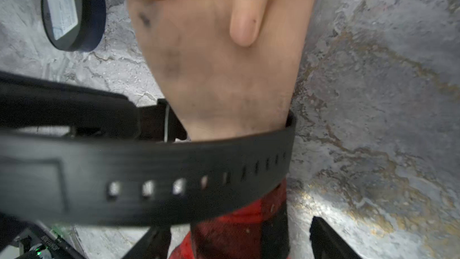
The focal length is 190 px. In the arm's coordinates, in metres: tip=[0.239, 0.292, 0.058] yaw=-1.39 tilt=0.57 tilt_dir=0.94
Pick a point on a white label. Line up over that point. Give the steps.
White label: at (61, 3)
Going straight down, the gripper lands at: (270, 190)
Offset right in the picture ~ -0.215 m
Offset up in the picture ~ 0.157 m
Picture right, in the arm's axes = (cos(yaw), sin(yaw)) = (cos(-1.39), sin(-1.39)) = (0.180, -0.984)
Picture up, in the arm's axes = (-sin(yaw), cos(yaw)) = (0.984, 0.180)
Move = offset right * picture right + offset up * picture up = -0.215 * (0.180, -0.984) + 0.157 * (0.984, 0.180) = (0.116, 0.240) m
Goal = tip + move = (0.239, 0.292) + (0.116, 0.240) = (0.355, 0.532) m
Length of the move = sqrt(0.116**2 + 0.240**2) = 0.267 m
Lined up before moving (within 0.02 m)? 0.267 >= 0.02, so no
